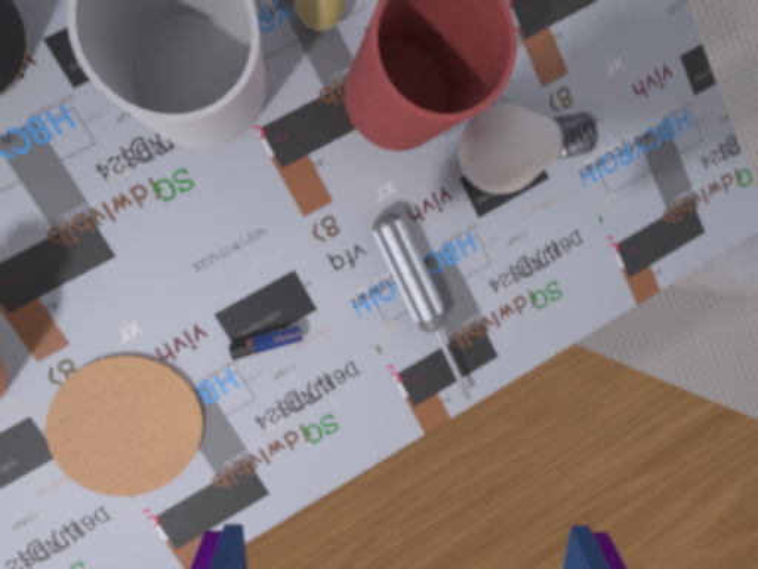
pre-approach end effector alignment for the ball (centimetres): left 3.7 and up 15.7
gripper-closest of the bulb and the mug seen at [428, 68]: bulb
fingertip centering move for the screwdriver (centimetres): right 1.5 and up 0.9
